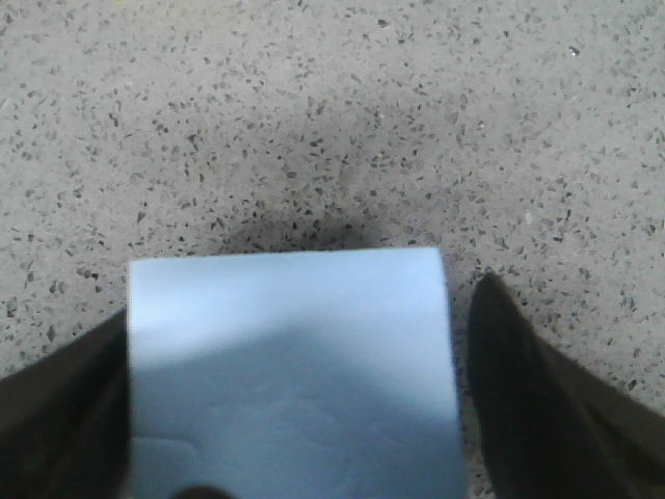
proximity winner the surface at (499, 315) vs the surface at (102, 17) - The surface at (499, 315).
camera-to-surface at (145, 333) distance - 9.3 centimetres.
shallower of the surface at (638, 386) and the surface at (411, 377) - The surface at (411, 377).
